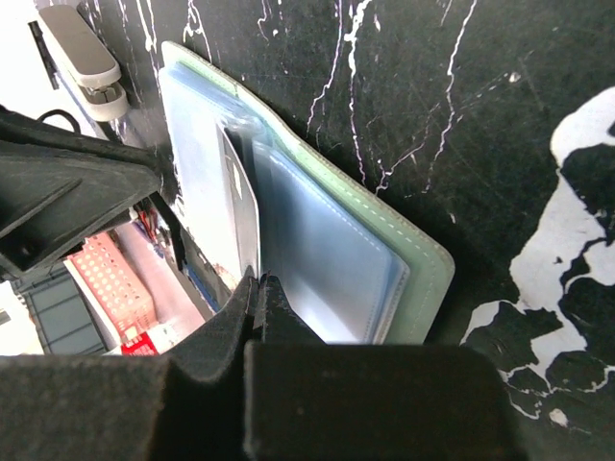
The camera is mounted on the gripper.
Is point (86, 269) at less than 400 mm from the camera? Reply YES or NO. Answer: NO
I'm wondering how far point (591, 243) is from point (86, 269). Answer in mm. Answer: ~803 mm
how much farther is point (97, 150) compared to point (591, 243)
Answer in mm. Answer: 120 mm behind.
What's the z-distance of point (445, 263) from the camera in mm? Answer: It's about 99 mm away.
Could you check if point (363, 320) is closer to the camera than 100 mm? Reply YES or NO. Answer: NO
Could you estimate how far point (520, 147) is from the camera in mm? Answer: It's 79 mm away.
